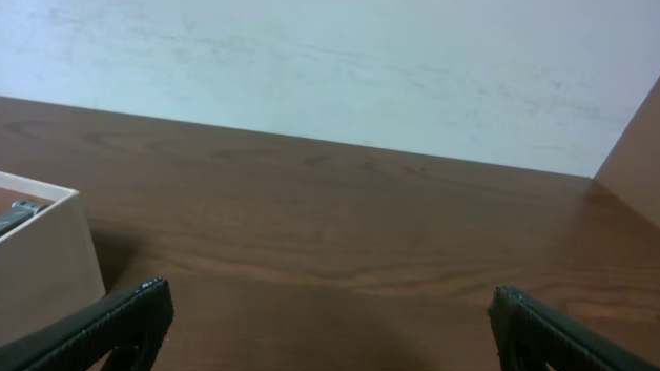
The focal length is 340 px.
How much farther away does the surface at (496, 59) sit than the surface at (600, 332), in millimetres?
209 millimeters.

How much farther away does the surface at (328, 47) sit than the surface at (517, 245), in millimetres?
87 millimeters.

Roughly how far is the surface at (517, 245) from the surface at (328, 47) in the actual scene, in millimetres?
385 millimeters.

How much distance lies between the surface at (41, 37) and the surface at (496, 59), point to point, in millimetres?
707 millimeters.

